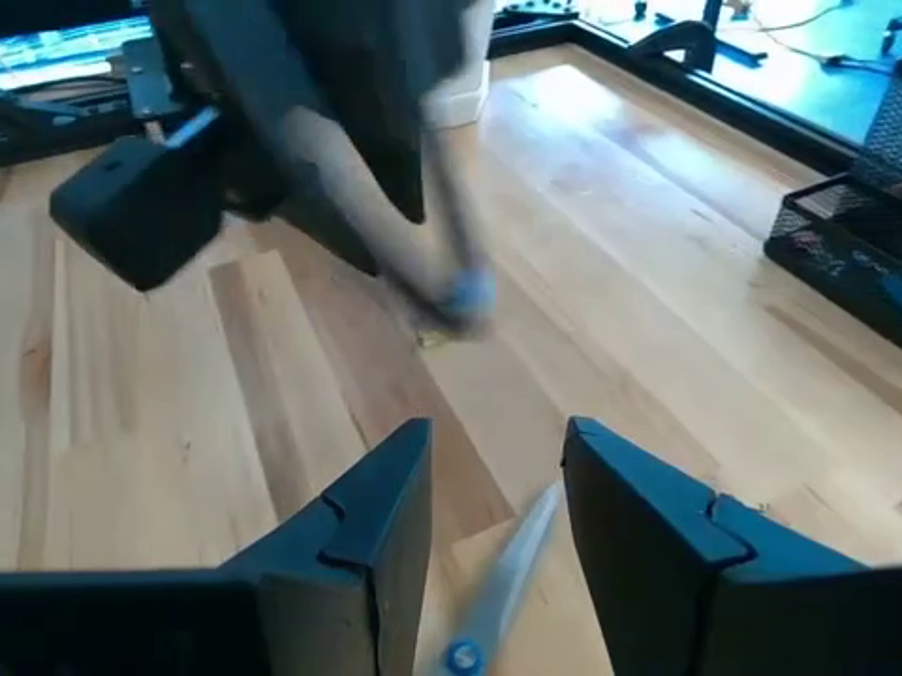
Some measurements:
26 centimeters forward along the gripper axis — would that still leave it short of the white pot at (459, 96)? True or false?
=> True
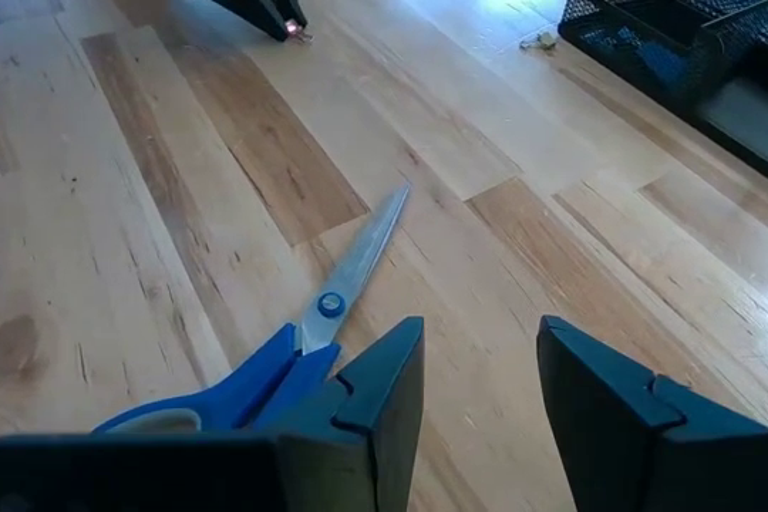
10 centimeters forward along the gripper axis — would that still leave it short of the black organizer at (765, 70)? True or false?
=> True
